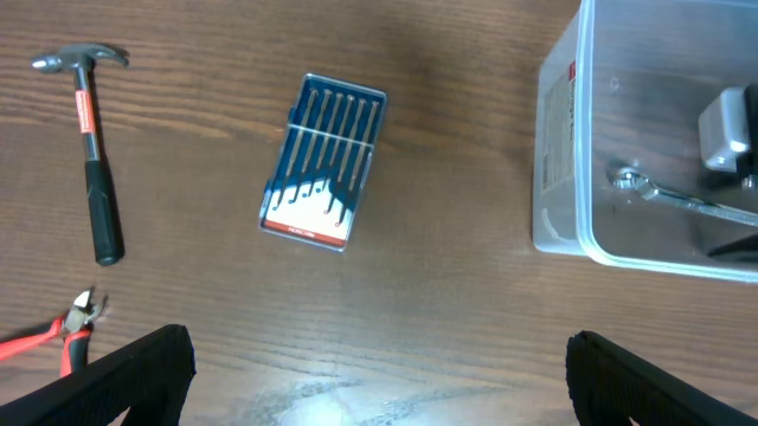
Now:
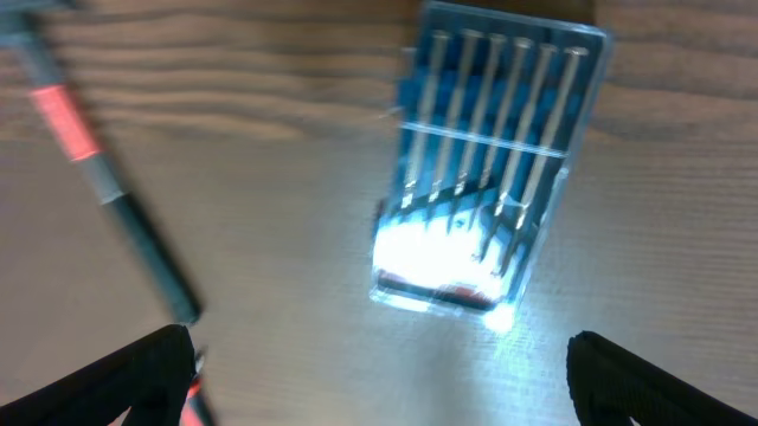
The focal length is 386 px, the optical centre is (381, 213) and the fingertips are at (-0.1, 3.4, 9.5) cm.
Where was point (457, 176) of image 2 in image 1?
[317, 159]
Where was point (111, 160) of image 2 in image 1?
[102, 140]
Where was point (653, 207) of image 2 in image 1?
[421, 187]
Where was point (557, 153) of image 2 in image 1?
[369, 144]
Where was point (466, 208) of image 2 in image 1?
[321, 178]
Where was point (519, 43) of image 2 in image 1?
[349, 97]
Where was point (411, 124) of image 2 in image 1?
[295, 126]
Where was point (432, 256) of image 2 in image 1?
[300, 209]
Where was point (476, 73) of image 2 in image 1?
[329, 110]
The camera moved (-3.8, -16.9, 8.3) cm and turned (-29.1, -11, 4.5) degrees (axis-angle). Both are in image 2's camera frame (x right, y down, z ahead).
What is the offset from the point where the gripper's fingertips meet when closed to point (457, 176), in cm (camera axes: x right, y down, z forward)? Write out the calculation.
In image 1: (317, 159)
Lens distortion: small
Corrected for the turn = (317, 159) rotated by (29.1, 11, -4.5) degrees = (373, -72)
Disparity in y = -72 − 176 = -248 px
Pixels from centre = -72 − 213 = -285 px
Depth = (focal length × move down − pixels from centre × move ahead) / disparity = (386 × (-16.9) − (-285) × 8.3) / (-248) = (-6523.4 − (-2365.5)) / (-248) = -4157.9 / (-248) = 16.8 cm
Right of the camera = (x − centre x) × depth / focal length = (457 − 381) × 16.8 / 386 = 3.3 cm
Down from the camera = (y − centre y) × depth / focal length = (176 − 213) × 16.8 / 386 = -1.6 cm
From the fingertips = (right, down, depth) − fingertips = (3.3, -1.6, 16.8) − (-0.1, 3.4, 9.5) = (3.4, -5.0, 7.3) cm
Between the fingers? no
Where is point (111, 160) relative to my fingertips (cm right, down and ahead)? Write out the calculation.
In image 1: (102, 140)
Lens distortion: small
Corrected for the turn = (102, 140) rotated by (29.1, 11, -4.5) degrees = (141, -56)
Disparity in y = -56 − 160 = -216 px
Pixels from centre = -56 − 213 = -269 px
Depth = (focal length × move down − pixels from centre × move ahead) / disparity = (386 × (-16.9) − (-269) × 8.3) / (-216) = (-6523.4 − (-2232.7)) / (-216) = -4290.7 / (-216) = 19.9 cm
Right of the camera ≈ -14.1 cm
Down from the camera ≈ -2.8 cm
From the fingertips = (right, down, depth) − fingertips = (-14.1, -2.8, 19.9) − (-0.1, 3.4, 9.5) = (-14.0, -6.2, 10.4) cm
Between the fingers? no
